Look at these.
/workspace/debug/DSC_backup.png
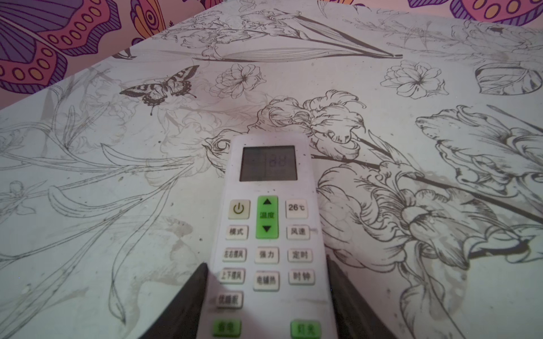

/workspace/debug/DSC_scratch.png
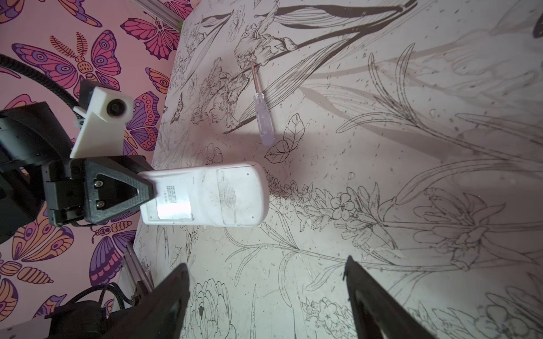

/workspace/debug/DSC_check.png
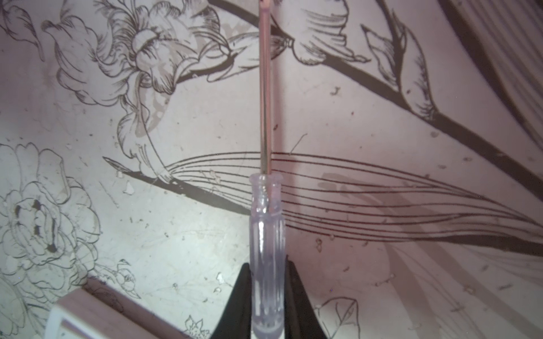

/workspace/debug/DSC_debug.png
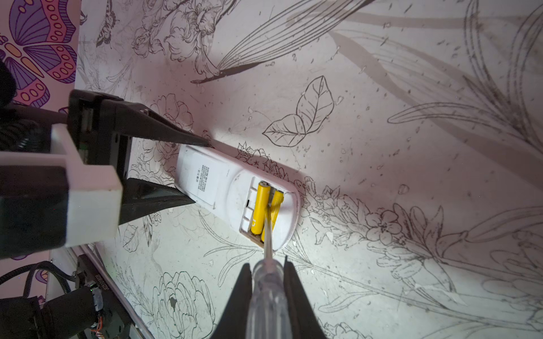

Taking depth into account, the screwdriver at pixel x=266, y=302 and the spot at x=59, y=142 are 15.5 cm apart.
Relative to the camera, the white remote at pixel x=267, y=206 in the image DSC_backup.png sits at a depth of 9.7 cm.
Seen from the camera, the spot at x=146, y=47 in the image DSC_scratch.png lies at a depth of 63.2 cm.
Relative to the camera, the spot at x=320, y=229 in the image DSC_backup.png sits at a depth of 8.9 cm.
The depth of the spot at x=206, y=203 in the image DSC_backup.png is 12.8 cm.
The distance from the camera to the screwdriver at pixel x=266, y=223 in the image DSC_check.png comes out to 8.7 cm.
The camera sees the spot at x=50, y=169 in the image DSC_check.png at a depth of 12.3 cm.
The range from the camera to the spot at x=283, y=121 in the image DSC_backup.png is 16.8 cm.
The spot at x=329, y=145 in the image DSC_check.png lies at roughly 8.9 cm from the camera.
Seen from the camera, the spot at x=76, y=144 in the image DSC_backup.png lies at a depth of 17.2 cm.
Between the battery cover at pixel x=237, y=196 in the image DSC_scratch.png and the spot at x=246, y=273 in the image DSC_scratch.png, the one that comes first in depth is the battery cover at pixel x=237, y=196 in the image DSC_scratch.png.
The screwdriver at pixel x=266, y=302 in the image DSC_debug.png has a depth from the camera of 6.8 cm.
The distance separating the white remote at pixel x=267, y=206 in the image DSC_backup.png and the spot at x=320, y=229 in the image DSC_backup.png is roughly 2.7 cm.
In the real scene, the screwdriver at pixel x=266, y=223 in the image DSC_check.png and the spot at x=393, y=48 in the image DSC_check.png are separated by 8.9 cm, point to point.
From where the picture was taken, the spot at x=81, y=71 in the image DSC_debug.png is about 39.8 cm away.
